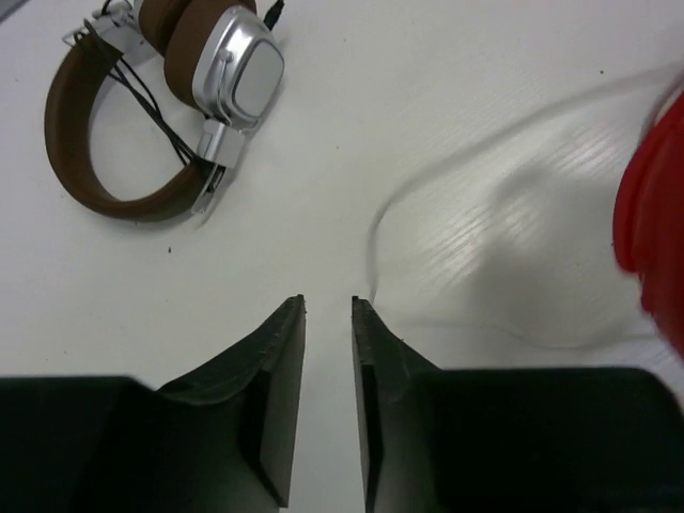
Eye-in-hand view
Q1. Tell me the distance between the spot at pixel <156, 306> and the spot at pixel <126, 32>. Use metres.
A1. 0.198m.

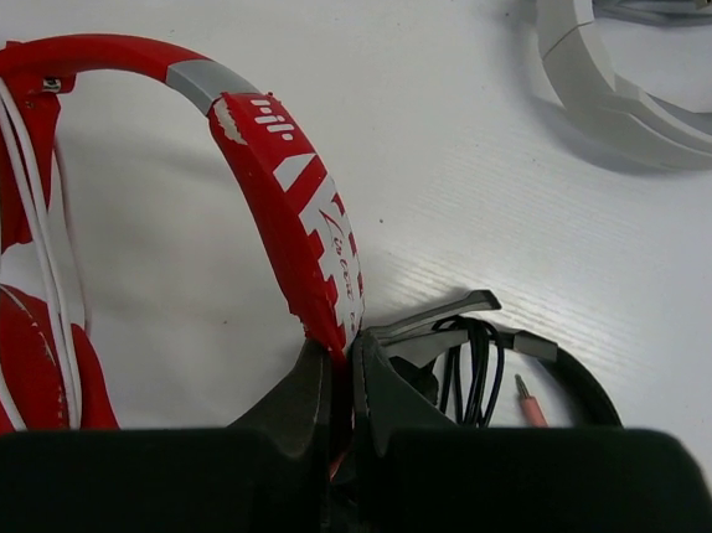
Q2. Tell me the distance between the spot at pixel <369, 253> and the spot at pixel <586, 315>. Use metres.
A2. 0.137m.

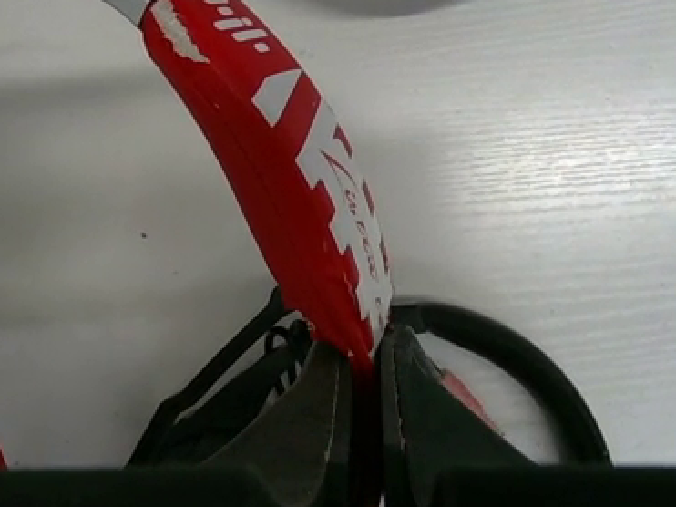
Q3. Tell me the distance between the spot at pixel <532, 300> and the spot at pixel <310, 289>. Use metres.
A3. 0.191m.

